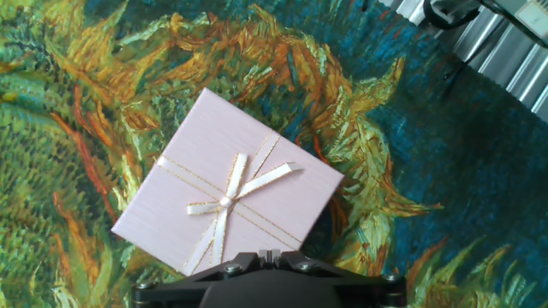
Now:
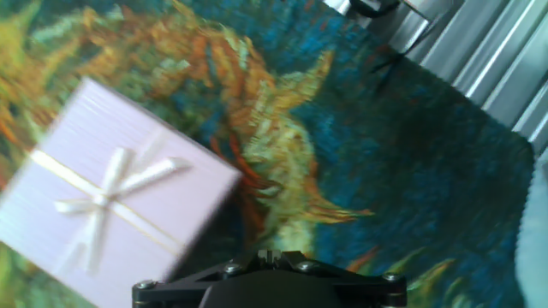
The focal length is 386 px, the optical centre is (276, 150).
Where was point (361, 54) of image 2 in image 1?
[430, 61]
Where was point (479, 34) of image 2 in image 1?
[529, 45]
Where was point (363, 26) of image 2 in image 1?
[434, 37]
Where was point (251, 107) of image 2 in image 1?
[332, 111]
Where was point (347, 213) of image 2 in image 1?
[420, 207]
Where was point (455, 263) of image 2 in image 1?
[512, 247]
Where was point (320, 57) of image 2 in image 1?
[393, 64]
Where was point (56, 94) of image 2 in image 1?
[150, 99]
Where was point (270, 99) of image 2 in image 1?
[348, 103]
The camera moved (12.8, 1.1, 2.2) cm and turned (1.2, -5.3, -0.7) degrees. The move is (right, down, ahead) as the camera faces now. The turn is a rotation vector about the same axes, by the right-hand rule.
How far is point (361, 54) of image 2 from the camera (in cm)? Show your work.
Same point in image 1: (430, 61)
Lens distortion: small
Without the rotation = (430, 61) rotated by (-1.2, 5.3, 0.7) degrees = (473, 68)
Shift in x = 473 − 361 = 112 px
Pixels from centre = 473 − 276 = 197 px
Depth = (focal length × move right − pixels from centre × move ahead) / shift = (386 × 12.8 − 197 × 2.2) / 112 = (4940.8 − 433.4) / 112 = 4507.4 / 112 = 40.2 cm
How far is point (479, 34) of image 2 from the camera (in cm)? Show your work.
Same point in image 1: (529, 45)
Lens distortion: small
Without the rotation = (529, 45) rotated by (-1.2, 5.3, 0.7) degrees = (583, 50)
Shift in x = 583 − 479 = 104 px
Pixels from centre = 583 − 276 = 307 px
Depth = (focal length × move right − pixels from centre × move ahead) / shift = (386 × 12.8 − 307 × 2.2) / 104 = (4940.8 − 675.4) / 104 = 4265.4 / 104 = 41.0 cm
